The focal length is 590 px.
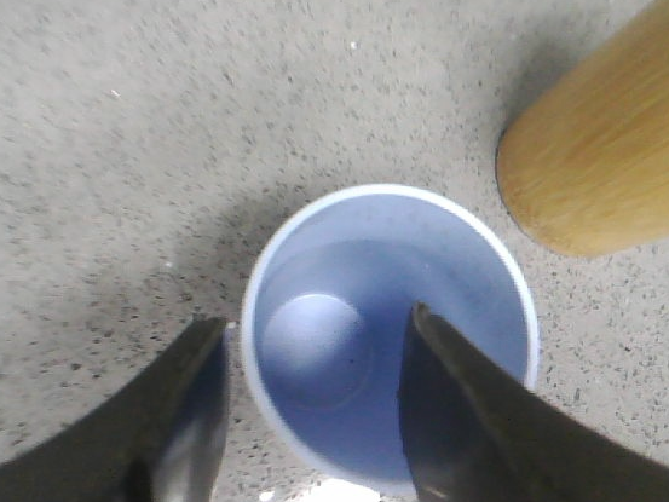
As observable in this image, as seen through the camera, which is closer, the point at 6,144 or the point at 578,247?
the point at 6,144

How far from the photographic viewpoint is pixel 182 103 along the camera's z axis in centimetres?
26.3

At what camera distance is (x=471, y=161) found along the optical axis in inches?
11.36

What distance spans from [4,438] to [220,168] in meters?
0.13

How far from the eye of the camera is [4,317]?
22.9 centimetres

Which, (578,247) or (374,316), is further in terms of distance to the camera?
(578,247)

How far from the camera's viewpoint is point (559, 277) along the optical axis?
11.26 inches

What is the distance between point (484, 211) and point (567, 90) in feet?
0.23

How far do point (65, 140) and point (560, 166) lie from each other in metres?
0.20

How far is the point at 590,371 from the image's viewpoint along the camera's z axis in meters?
0.28

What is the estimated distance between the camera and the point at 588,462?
70 mm

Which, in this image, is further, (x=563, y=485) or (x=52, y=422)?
(x=52, y=422)

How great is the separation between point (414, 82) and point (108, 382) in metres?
0.19

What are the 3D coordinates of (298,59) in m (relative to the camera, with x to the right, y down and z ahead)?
(-0.017, -0.092, 0.280)

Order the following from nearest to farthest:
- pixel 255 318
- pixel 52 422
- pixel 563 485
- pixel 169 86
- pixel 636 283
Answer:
pixel 563 485
pixel 255 318
pixel 52 422
pixel 169 86
pixel 636 283

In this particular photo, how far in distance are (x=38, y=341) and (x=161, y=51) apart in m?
0.14

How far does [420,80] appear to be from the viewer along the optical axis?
11.51 inches

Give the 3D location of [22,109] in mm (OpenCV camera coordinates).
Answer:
(-132, -60, 246)

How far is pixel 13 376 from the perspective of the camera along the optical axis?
22.6 centimetres

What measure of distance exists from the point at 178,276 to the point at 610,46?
0.609ft

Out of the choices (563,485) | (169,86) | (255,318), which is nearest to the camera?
(563,485)

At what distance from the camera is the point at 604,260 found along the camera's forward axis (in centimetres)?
29.3

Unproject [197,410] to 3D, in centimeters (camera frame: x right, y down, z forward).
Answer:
(-2.1, 2.4, 9.1)
